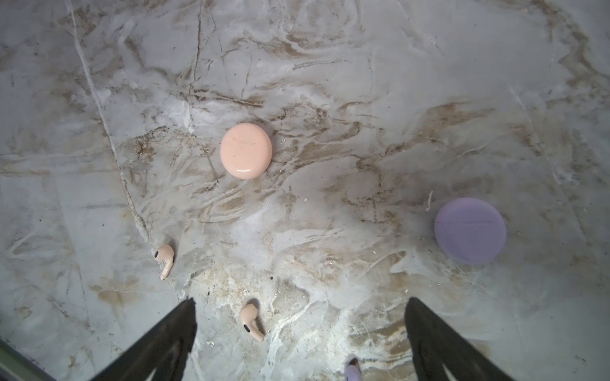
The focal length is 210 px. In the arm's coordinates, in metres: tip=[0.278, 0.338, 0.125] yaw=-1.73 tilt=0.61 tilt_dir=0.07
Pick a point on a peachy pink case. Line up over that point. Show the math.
Peachy pink case: at (245, 151)
Where the gripper would land: (316, 260)
Offset right in the image ≈ -0.061 m
Offset up in the image ≈ 0.094 m
Image right, in the arm's axes = (cos(yaw), sin(yaw)) = (cos(-1.73), sin(-1.73)) = (-0.159, -0.987)
Image up, in the arm's axes = (-sin(yaw), cos(yaw)) = (0.987, -0.159)
Move = offset right × image right + offset up × image up = -0.061 × (-0.159, -0.987) + 0.094 × (0.987, -0.159) = (0.102, 0.045) m
Target = tip + move = (0.278, 0.338) + (0.102, 0.045) = (0.380, 0.383) m
Distance to move = √(0.102² + 0.045²) = 0.111 m
Lined up before the move (within 0.02 m)? 0.111 ≥ 0.02, so no
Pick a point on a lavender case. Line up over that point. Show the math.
Lavender case: at (470, 231)
Where the gripper would land: (316, 260)
Offset right in the image ≈ 0.123 m
Offset up in the image ≈ 0.027 m
Image right, in the arm's axes = (cos(yaw), sin(yaw)) = (cos(-1.73), sin(-1.73)) = (-0.159, -0.987)
Image up, in the arm's axes = (-sin(yaw), cos(yaw)) = (0.987, -0.159)
Move = offset right × image right + offset up × image up = 0.123 × (-0.159, -0.987) + 0.027 × (0.987, -0.159) = (0.007, -0.126) m
Target = tip + move = (0.278, 0.338) + (0.007, -0.126) = (0.285, 0.212) m
Distance to move = √(0.007² + (-0.126)²) = 0.126 m
Lined up before the move (within 0.02 m)? 0.126 ≥ 0.02, so no
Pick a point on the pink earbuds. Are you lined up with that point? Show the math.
Pink earbuds: at (165, 259)
Where the gripper would land: (316, 260)
Offset right in the image ≈ -0.147 m
Offset up in the image ≈ 0.000 m
Image right, in the arm's axes = (cos(yaw), sin(yaw)) = (cos(-1.73), sin(-1.73)) = (-0.159, -0.987)
Image up, in the arm's axes = (-sin(yaw), cos(yaw)) = (0.987, -0.159)
Move = offset right × image right + offset up × image up = -0.147 × (-0.159, -0.987) + 0.000 × (0.987, -0.159) = (0.023, 0.145) m
Target = tip + move = (0.278, 0.338) + (0.023, 0.145) = (0.301, 0.483) m
Distance to move = √(0.023² + 0.145²) = 0.147 m
Lined up (within 0.02 m)? 0.147 ≥ 0.02, so no
